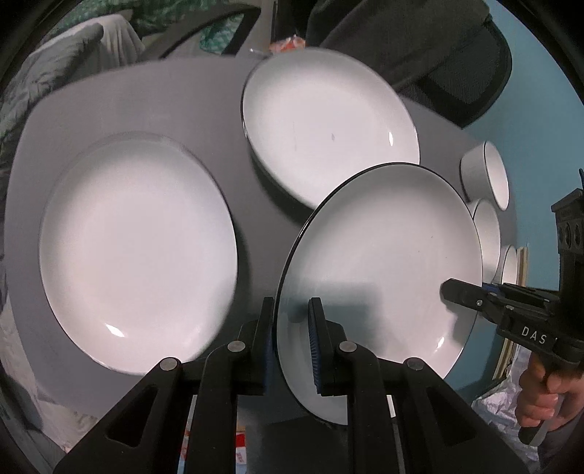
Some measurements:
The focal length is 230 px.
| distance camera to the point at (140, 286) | 5.2 inches. |
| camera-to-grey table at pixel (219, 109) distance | 6.0 inches. |
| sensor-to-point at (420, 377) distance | 2.2 inches. |
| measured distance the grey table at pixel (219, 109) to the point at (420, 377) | 8.3 inches. |
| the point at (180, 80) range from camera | 5.6 inches. |
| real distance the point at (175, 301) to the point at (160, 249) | 1.5 inches. |
